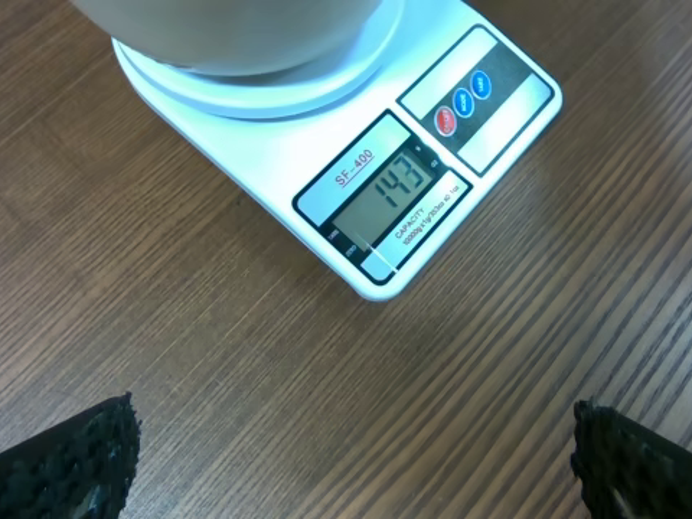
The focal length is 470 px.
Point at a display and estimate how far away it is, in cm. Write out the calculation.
Position in the image: (401, 180)
Endpoints: (349, 235), (420, 161)
Apparent size = √((420 − 349)² + (235 − 161)²) = 103 px
Actual size ≈ 4.9 cm
Distance from the camera = focal length × actual size ÷ apparent size = 470 × 4.9 ÷ 103 = 22.4 cm
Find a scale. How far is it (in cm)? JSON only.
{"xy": [369, 139], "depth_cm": 21.8}
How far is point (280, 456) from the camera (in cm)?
19.7
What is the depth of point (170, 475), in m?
0.192
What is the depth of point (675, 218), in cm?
24.2
